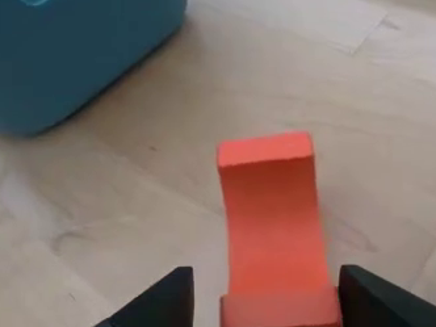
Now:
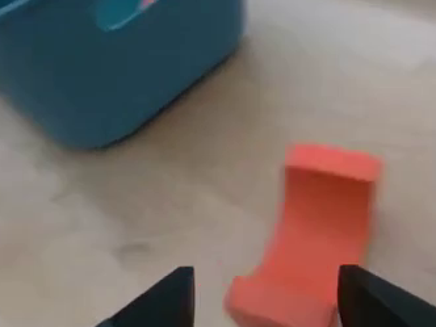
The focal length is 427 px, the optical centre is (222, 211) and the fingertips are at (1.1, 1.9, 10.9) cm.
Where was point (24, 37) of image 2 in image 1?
out of view
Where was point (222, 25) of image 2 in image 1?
[159, 5]
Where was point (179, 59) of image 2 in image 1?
[114, 40]
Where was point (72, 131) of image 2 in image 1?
[0, 116]
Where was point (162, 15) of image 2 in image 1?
out of view
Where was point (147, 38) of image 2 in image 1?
[77, 16]
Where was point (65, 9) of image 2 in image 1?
out of view
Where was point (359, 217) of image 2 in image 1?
[308, 202]
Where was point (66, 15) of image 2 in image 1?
out of view
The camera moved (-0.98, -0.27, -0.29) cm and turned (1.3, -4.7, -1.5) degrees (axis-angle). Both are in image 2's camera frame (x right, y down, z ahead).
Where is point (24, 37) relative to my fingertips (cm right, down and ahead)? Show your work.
Same point in image 1: out of view, so can't triangulate
Depth by eye ≈ 13.3 cm
Right of the camera ≈ -6.3 cm
Down from the camera ≈ -5.5 cm
Offset = (right, down, depth) − fingertips = (-6.3, -5.5, 13.3) − (1.1, 1.9, 10.9) = (-7.4, -7.4, 2.4) cm
Between the fingers? no
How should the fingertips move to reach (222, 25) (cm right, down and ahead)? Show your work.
Same point in image 1: (159, 5)
Lens distortion: small
Without the rotation = (159, 5) rotated by (-1.3, 4.7, 1.5) degrees = (200, 17)
Shift in x = 200 − 222 = -22 px
Pixels from centre = 200 − 222 = -22 px
Depth = (focal length × move right − pixels from centre × move ahead) ÷ shift = (427 × (-0.98) − (-22) × (-0.29)) ÷ (-22) = (-418.46 − 6.38) ÷ (-22) = -424.84 ÷ (-22) = 19.3 cm
Right of the camera = (x − centre x) × depth ÷ focal length = (222 − 222) × 19.3 ÷ 427 = 0.0 cm
Down from the camera = (y − centre y) × depth ÷ focal length = (25 − 211) × 19.3 ÷ 427 = -8.4 cm
Offset = (right, down, depth) − fingertips = (0.0, -8.4, 19.3) − (1.1, 1.9, 10.9) = (-1.1, -10.3, 8.4) cm
Between the fingers? no
